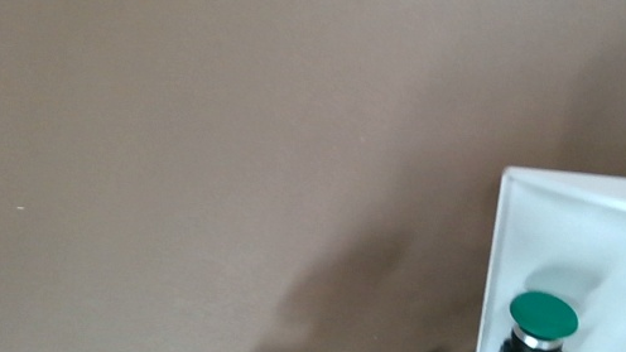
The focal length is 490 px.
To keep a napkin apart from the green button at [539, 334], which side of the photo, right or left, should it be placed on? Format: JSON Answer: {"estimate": "left"}
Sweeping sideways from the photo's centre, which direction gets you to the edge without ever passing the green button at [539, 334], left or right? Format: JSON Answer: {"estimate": "left"}
